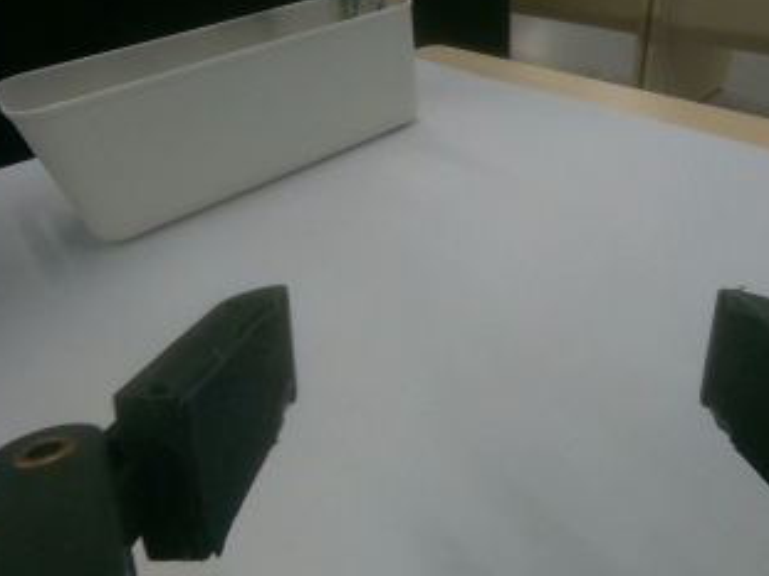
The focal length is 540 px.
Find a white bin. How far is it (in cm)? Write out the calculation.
Position in the image: (166, 122)
Edge pixels: (45, 163), (412, 69)
Apparent size = sqrt((412 - 45)^2 + (163 - 69)^2) = 379 px
Actual size ≈ 25.6 cm
Distance = focal length * actual size / apparent size = 540 * 25.6 / 379 = 36.5 cm
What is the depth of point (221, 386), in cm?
7.0
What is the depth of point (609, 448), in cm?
20.6
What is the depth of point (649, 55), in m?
1.739
